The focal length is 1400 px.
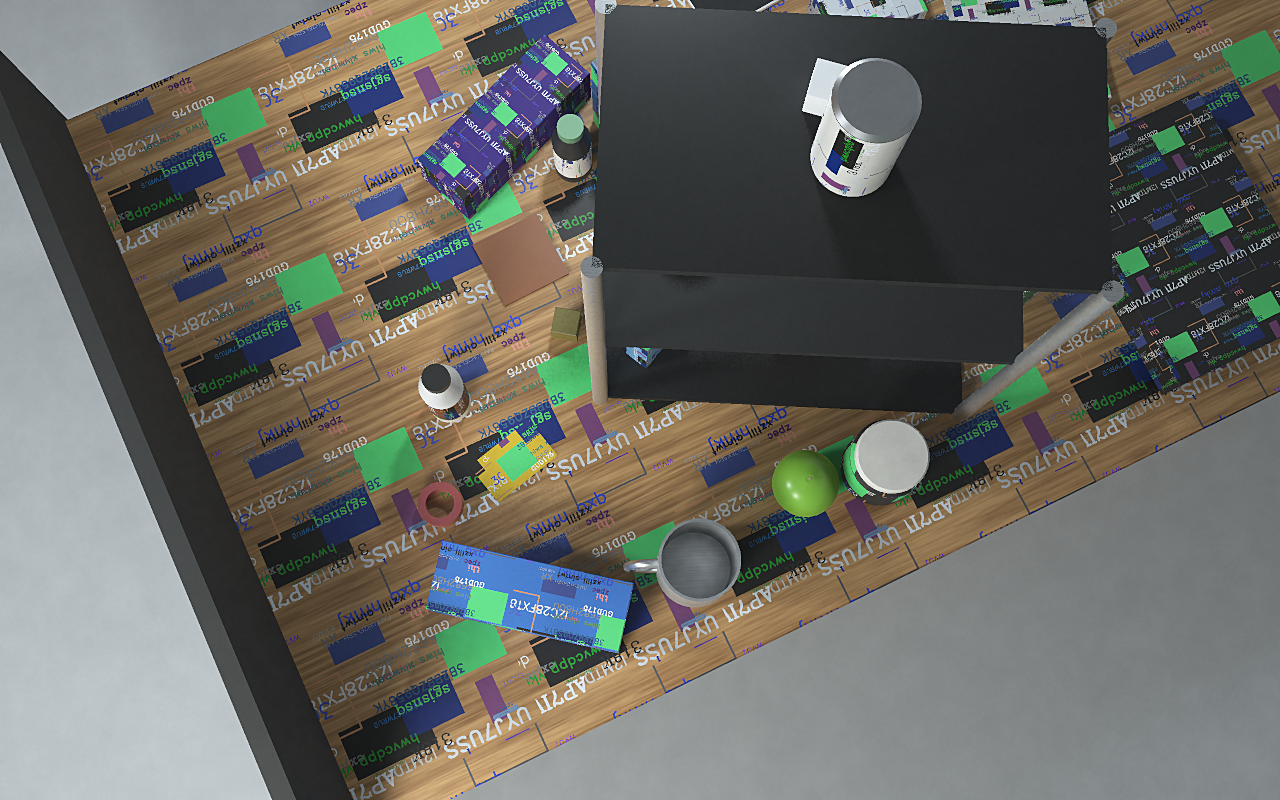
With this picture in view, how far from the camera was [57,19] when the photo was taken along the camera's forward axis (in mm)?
2371

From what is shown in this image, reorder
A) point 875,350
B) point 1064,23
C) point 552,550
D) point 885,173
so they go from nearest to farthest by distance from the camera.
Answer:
point 885,173, point 875,350, point 552,550, point 1064,23

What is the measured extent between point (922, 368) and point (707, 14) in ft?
1.976

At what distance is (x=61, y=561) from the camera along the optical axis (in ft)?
7.177

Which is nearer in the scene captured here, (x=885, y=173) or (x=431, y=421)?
(x=885, y=173)

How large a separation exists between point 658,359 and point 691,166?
19.83 inches

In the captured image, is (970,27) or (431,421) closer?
(970,27)

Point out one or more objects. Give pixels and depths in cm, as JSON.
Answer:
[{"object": "bottle", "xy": [572, 149], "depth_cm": 157.5}, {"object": "box", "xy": [530, 596], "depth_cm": 149.4}]

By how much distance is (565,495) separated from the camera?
1.588 metres

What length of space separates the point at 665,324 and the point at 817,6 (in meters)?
0.514

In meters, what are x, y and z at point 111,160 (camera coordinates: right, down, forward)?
(-0.629, -0.285, 1.661)

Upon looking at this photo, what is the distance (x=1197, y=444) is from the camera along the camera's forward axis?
7.383 ft

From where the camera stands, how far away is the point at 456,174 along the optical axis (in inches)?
62.69

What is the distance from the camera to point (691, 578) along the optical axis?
1.567 meters

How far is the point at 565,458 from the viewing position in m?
1.597

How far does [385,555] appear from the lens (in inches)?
61.88

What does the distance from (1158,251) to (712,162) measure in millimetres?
713

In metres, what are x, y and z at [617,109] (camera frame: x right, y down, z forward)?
(-0.018, -0.237, 1.137)
